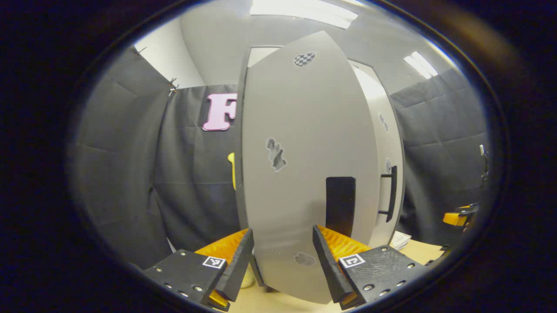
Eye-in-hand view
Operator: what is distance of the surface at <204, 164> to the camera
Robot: About 80.2 centimetres.
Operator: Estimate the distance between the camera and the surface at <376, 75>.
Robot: About 39.9 centimetres.
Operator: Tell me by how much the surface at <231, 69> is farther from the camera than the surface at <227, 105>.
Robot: About 97.9 centimetres.
